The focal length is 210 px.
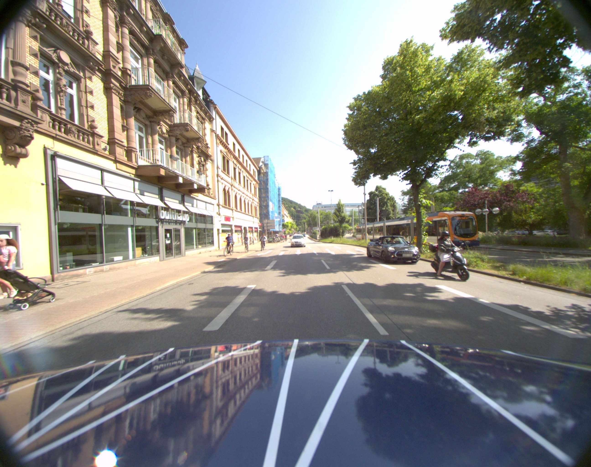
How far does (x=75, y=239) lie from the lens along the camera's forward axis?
1625 centimetres

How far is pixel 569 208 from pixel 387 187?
1832 inches

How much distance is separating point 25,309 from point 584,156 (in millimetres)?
35862

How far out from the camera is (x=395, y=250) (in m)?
10.2

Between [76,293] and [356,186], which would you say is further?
[356,186]

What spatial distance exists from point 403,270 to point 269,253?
1206 cm

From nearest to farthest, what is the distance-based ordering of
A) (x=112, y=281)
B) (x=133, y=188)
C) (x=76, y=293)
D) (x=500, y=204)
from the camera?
(x=76, y=293)
(x=112, y=281)
(x=133, y=188)
(x=500, y=204)

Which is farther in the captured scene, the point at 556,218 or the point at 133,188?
the point at 556,218

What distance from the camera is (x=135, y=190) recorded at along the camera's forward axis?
11.1 meters

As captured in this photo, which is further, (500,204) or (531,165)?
(500,204)

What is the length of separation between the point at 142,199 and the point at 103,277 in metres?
4.55

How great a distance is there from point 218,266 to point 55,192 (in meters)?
6.85

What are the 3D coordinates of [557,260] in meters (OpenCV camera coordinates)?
(13.30, 1.28, 10.57)

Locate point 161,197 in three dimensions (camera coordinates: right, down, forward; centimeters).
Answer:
(-853, -242, 1309)

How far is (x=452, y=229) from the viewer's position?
16998 mm

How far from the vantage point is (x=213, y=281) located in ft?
26.2

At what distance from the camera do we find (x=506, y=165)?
145 ft

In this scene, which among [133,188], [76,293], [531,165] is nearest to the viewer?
[76,293]

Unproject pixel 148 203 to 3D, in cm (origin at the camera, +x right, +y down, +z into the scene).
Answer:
(-826, -179, 1157)

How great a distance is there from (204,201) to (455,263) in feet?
63.1

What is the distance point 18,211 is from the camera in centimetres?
661

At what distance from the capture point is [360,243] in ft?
79.7

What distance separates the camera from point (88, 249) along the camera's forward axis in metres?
15.3
